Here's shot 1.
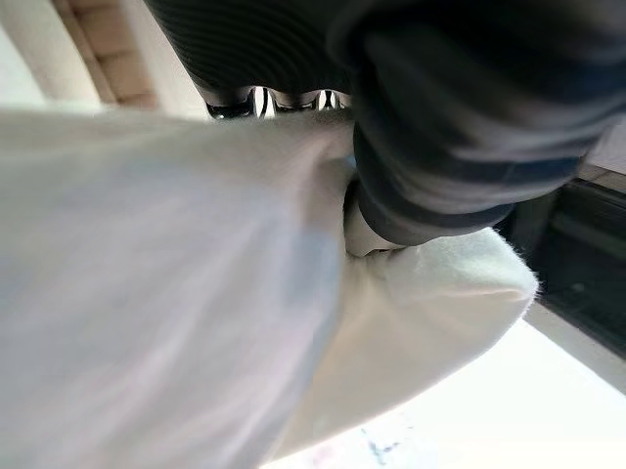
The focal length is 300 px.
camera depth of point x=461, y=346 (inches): 4.0
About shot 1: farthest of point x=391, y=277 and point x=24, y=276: point x=391, y=277
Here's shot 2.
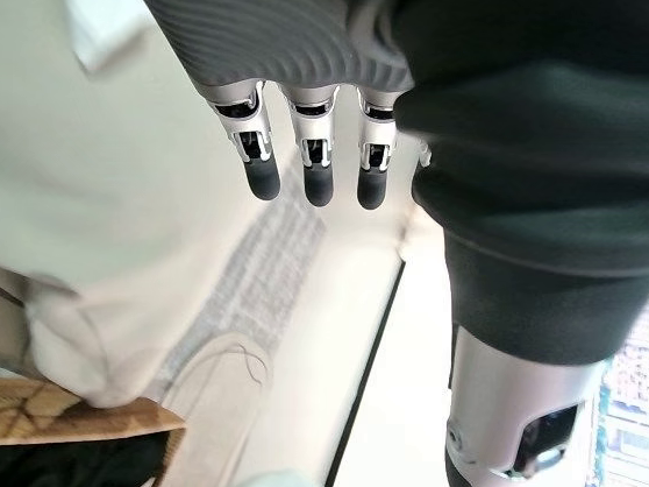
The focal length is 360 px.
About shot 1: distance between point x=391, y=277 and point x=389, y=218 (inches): 1.2
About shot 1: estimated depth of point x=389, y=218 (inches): 2.8
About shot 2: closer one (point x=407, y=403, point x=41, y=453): point x=41, y=453
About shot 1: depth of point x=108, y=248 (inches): 2.8
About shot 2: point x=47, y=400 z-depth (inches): 20.4
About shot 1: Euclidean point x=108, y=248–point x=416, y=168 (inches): 2.7
